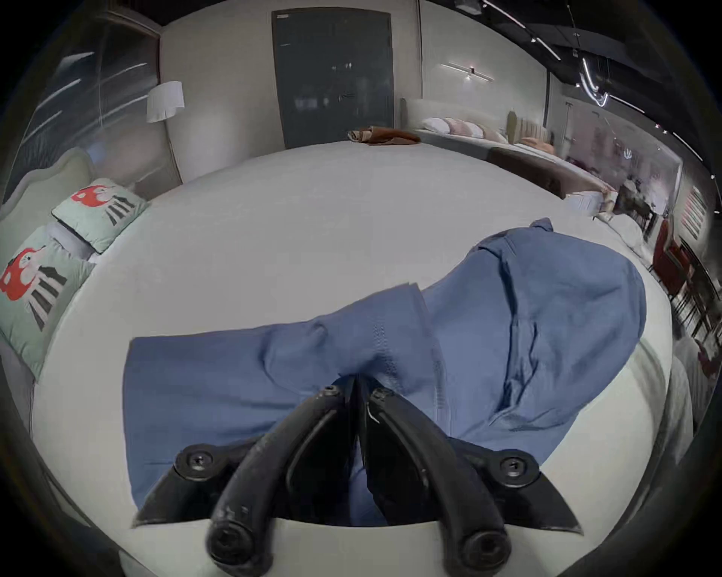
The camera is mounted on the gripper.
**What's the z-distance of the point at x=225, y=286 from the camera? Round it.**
About 18 centimetres

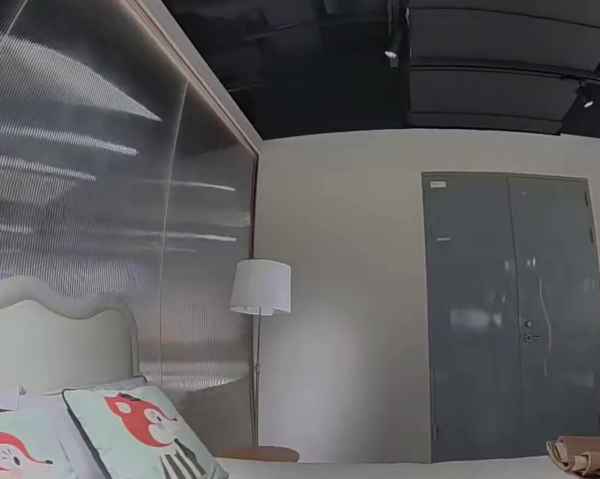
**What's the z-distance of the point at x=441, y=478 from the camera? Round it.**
About 92 centimetres

